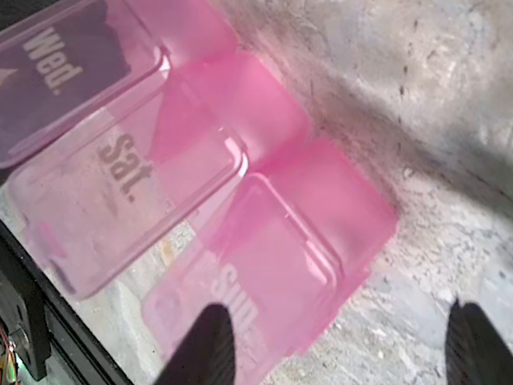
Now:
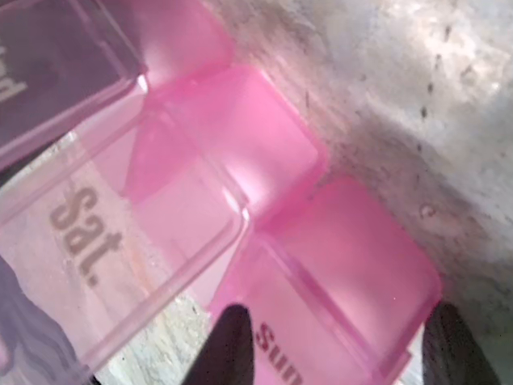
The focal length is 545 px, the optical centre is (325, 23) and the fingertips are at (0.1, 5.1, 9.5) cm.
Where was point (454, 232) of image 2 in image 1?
[429, 187]
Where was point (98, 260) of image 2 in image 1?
[134, 184]
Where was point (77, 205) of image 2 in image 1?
[119, 145]
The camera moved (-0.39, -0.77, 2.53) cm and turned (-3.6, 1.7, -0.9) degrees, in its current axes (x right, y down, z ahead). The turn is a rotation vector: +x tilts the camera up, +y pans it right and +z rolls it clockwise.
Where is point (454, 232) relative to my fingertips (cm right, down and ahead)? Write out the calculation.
Same point in image 1: (429, 187)
Lens distortion: small
Corrected for the turn = (429, 187) rotated by (3.6, -1.7, 0.9) degrees = (408, 151)
Shift in y = 151 - 232 = -81 px
Pixels from centre = 151 - 23 = 128 px
Depth = (focal length × move down - pixels from centre × move ahead) / shift = (545 × (-0.77) - 128 × 2.53) / (-81) = (-419.65 - 323.84) / (-81) = -743.49 / (-81) = 9.2 cm
Right of the camera ≈ 2.2 cm
Down from the camera ≈ 3.3 cm
Offset = (right, down, depth) - fingertips = (2.2, 3.3, 9.2) - (0.1, 5.1, 9.5) = (2.1, -1.8, -0.3) cm
Would closing now pinch that exact spot? maybe
